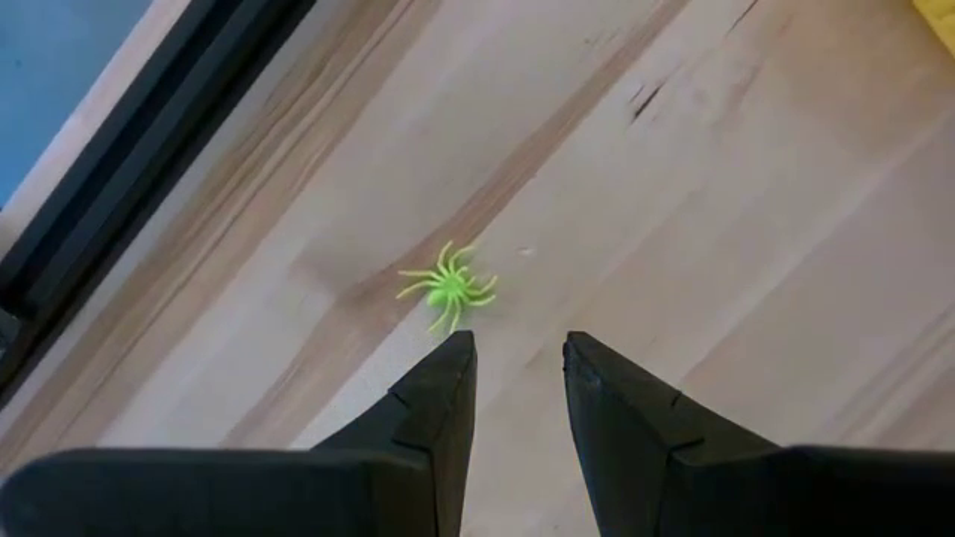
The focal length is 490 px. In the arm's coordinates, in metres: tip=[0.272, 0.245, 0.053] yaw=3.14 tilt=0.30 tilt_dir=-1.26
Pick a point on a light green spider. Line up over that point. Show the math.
Light green spider: pixel (452, 293)
Spot straight below the gripper: (526, 314)
Gap right in the picture ≈ -0.026 m
Gap up in the picture ≈ 0.008 m
Picture right, in the arm's axes = (cos(yaw), sin(yaw)) = (cos(3.14), sin(3.14)) = (-1.000, 0.002)
Picture up, in the arm's axes = (-sin(yaw), cos(yaw)) = (-0.002, -1.000)
Move = gap right * picture right + gap up * picture up = -0.026 * (-1.000, 0.002) + 0.008 * (-0.002, -1.000) = (0.026, -0.008) m
New position = tip + move = (0.272, 0.245) + (0.026, -0.008) = (0.298, 0.237) m
Length of the move = sqrt(0.026^2 + (-0.008)^2) = 0.027 m
Lined up before the move (within 0.02 m)? 0.027 >= 0.02, so no
